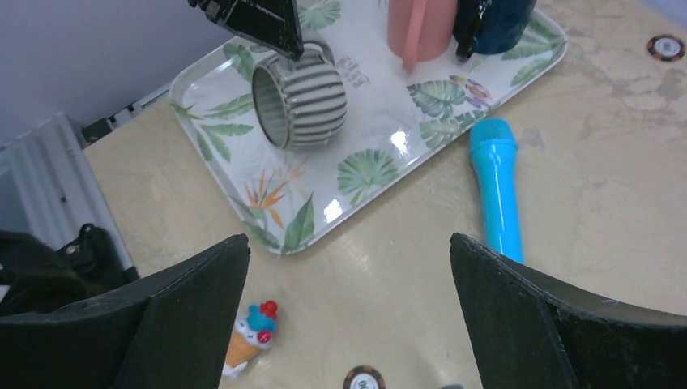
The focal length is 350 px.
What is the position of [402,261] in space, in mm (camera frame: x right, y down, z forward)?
(54, 64, 367)

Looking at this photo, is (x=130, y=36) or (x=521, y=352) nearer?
(x=521, y=352)

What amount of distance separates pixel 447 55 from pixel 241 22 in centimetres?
28.3

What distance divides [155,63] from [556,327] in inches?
22.93

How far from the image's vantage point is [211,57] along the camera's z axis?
18.78 inches

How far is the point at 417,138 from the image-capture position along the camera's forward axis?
0.408 meters

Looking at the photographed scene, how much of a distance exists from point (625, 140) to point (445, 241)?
233mm

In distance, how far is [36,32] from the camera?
1.309 ft

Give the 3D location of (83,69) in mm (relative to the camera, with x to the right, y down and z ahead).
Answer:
(-349, -170, 455)

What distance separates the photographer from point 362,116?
1.397ft

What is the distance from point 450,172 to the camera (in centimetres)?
39.6

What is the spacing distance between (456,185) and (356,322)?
18.2 cm

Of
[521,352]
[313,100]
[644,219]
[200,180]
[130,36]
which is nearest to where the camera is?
[521,352]

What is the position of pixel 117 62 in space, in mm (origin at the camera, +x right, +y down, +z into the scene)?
(-317, -186, 473)

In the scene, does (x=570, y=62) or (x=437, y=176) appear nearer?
(x=437, y=176)

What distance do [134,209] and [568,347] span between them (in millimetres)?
466

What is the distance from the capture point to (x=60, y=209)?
16.97 inches

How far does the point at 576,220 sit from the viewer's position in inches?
14.25

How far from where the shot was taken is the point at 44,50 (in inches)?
16.37

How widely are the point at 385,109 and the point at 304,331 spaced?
0.880ft

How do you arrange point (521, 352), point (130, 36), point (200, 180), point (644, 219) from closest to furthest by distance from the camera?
1. point (521, 352)
2. point (644, 219)
3. point (200, 180)
4. point (130, 36)

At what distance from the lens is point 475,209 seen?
14.86 inches
